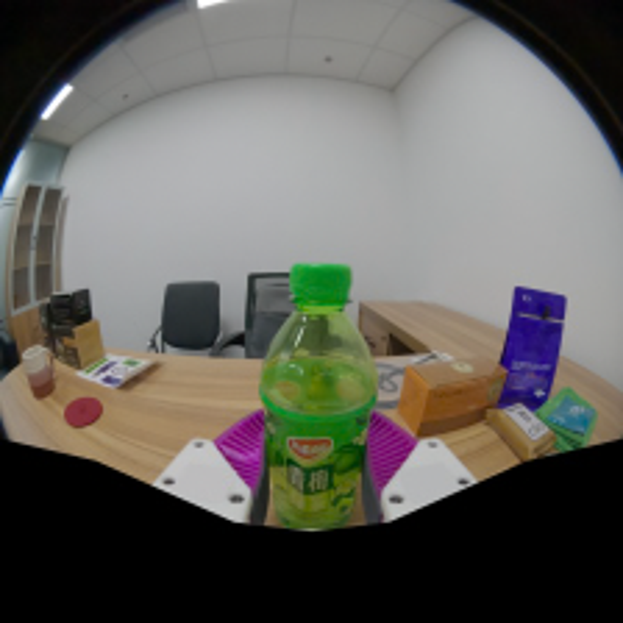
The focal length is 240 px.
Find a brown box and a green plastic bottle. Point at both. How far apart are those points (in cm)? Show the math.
Brown box: pixel (443, 396), depth ≈ 23.4 cm
Green plastic bottle: pixel (318, 374), depth ≈ 9.1 cm
Offset across the image ≈ 16.3 cm
Depth offset = 23.4 - 9.1 = 14.3 cm
Distance = √(offset across the image² + depth offset²) = √(16.3² + 14.3²) = 21.7 cm
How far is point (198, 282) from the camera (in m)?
1.29
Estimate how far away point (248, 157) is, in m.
1.35
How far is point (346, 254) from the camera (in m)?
1.52
